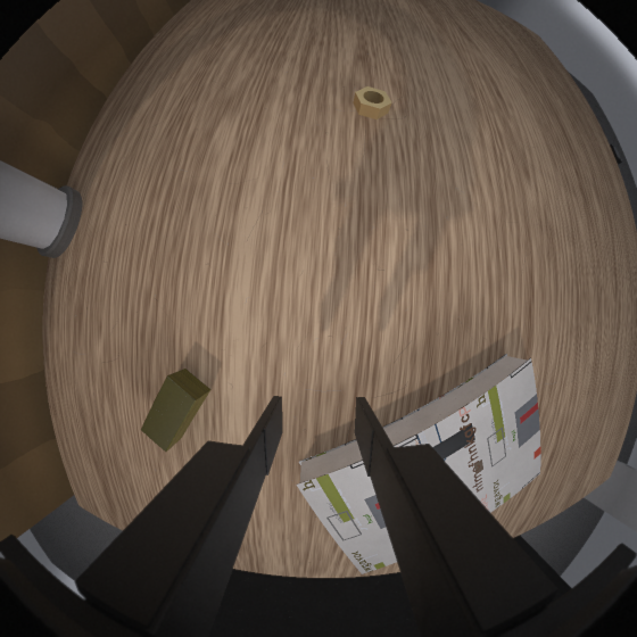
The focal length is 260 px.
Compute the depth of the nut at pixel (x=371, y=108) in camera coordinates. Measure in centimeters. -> 18.0cm.
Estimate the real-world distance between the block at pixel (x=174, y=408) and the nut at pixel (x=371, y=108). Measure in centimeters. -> 30.8cm.
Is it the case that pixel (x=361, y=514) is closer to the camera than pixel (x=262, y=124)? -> Yes.
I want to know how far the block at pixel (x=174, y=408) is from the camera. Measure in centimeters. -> 16.0cm.
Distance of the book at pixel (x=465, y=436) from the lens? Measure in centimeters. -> 16.1cm.
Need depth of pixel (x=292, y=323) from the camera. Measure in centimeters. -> 19.3cm.
